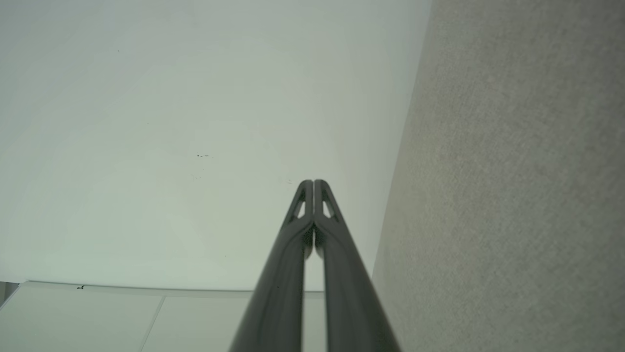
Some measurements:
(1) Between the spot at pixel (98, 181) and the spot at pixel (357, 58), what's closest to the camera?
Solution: the spot at pixel (357, 58)
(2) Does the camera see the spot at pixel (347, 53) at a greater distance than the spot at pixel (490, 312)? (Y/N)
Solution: Y
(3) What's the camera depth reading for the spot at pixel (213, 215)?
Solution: 26.7 in
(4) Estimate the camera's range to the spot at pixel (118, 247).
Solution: 28.6 in
